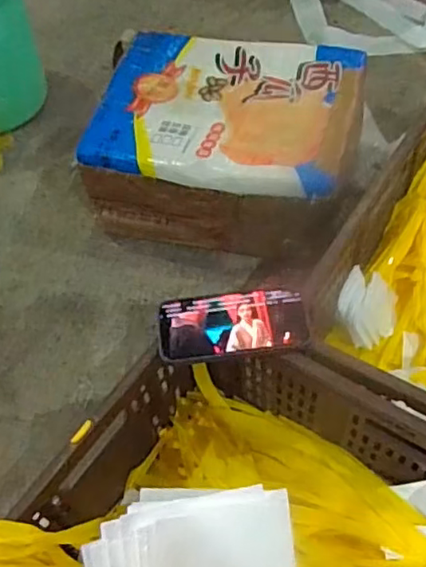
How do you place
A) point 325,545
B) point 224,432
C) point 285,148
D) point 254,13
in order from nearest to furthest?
point 325,545 < point 224,432 < point 285,148 < point 254,13

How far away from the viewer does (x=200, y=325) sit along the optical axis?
2.168 feet

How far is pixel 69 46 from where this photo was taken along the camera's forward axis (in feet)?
4.56

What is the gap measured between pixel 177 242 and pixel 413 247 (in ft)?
1.29

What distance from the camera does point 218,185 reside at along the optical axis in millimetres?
880

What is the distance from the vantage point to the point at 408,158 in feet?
2.76

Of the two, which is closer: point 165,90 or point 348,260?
point 348,260

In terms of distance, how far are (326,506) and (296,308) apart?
22.8cm

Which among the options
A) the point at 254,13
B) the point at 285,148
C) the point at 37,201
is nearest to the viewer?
the point at 285,148

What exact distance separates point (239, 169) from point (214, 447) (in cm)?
39.7

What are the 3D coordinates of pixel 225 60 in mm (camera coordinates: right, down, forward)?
(21, -369, 1025)

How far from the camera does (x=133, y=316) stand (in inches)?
38.55

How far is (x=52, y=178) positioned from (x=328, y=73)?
21.62 inches

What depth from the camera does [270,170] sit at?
0.88 meters

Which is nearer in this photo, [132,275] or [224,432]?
[224,432]

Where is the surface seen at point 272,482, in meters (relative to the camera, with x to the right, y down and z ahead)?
(0.071, 0.238, 0.697)

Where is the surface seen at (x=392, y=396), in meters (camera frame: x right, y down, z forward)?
(0.189, 0.119, 0.619)

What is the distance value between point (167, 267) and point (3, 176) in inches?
15.97

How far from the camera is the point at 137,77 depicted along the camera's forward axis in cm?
99.5

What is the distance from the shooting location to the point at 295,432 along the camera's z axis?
741mm

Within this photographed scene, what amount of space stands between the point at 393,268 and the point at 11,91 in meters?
0.79

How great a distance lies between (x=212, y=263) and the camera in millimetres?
1027

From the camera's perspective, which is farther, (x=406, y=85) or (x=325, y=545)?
(x=406, y=85)
